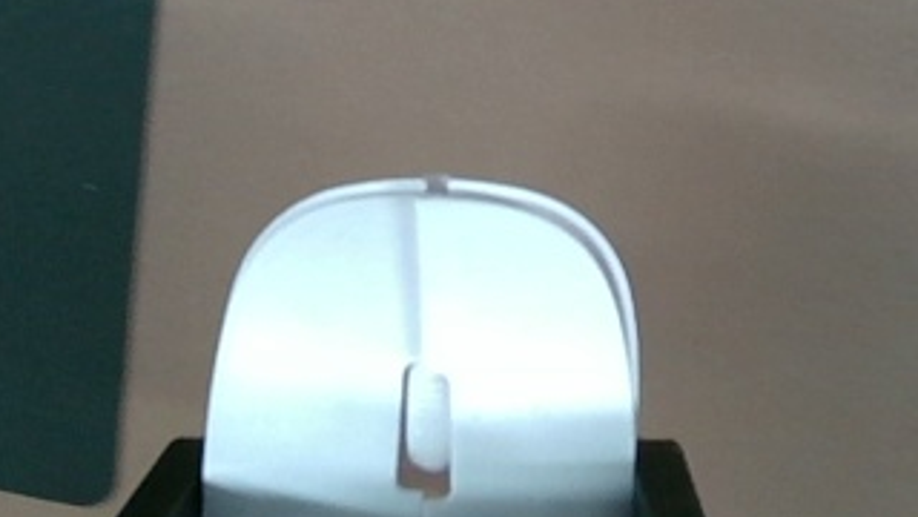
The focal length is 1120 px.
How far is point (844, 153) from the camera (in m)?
0.31
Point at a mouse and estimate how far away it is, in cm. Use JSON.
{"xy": [428, 357], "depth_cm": 13.8}
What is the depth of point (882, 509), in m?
0.33
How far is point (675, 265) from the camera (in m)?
0.32
